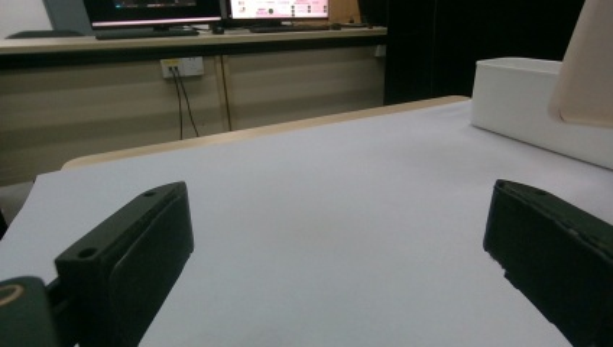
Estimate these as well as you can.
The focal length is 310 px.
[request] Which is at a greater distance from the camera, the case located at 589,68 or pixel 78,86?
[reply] pixel 78,86
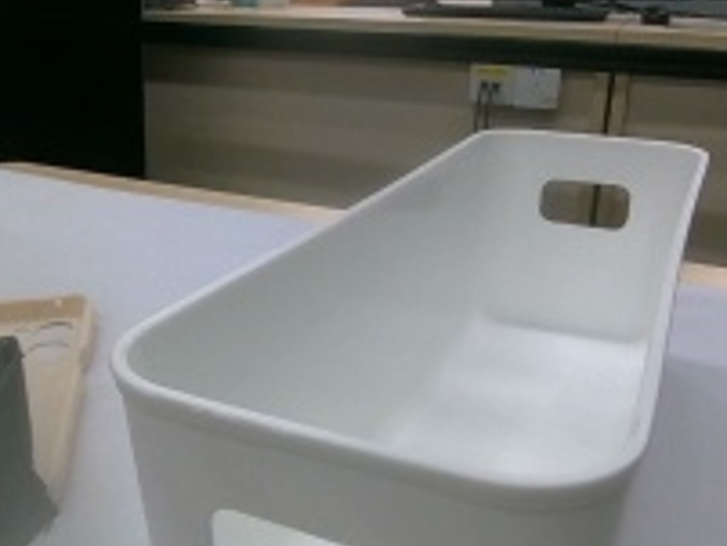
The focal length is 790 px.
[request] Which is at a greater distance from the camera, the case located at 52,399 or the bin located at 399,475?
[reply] the case
